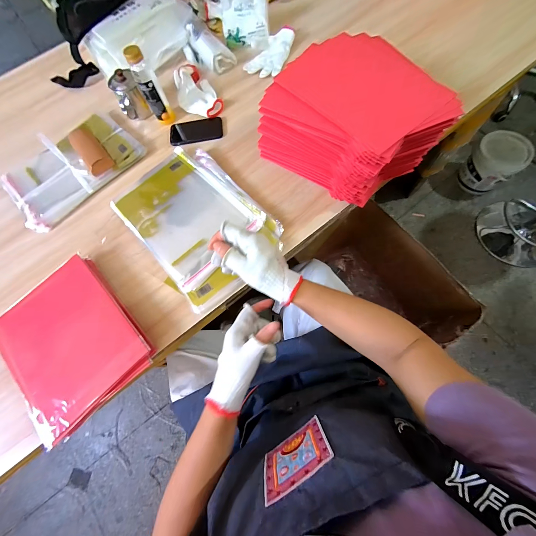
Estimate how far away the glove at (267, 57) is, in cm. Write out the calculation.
Endpoints: (291, 28), (251, 74)
Physical size ≈ 19.2 cm
Size in the image = sqrt((291 - 251)^2 + (74 - 28)^2) = 61 px
Focal length ≈ 240 px
Depth = focal length * physical size / size in the image = 240 * 19.2 / 61 = 75.5 cm
